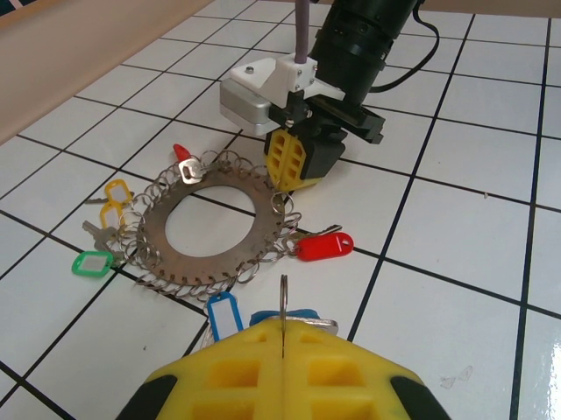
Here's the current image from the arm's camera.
For the surface at (457, 13) and the surface at (312, 287), whose distance to the camera is larger?
=> surface at (457, 13)
For the red key at (325, 246) and the surface at (287, 84), whose distance to the camera is larger?
=> red key at (325, 246)
For the surface at (170, 234) and the blue-framed tag at (223, 313), whose distance to the camera is larger?
=> surface at (170, 234)
For the surface at (49, 87) and the surface at (495, 304), whose distance to the camera is larger?
=> surface at (49, 87)
So how far away from us is the surface at (206, 49) in this picture (centimetres)? Leave out the unit.
=> 57.1
How far would I have to move to get from the blue-framed tag at (223, 313) to the surface at (287, 84) in a straight line (centimetres)? Leave out the unit.
=> 16.8
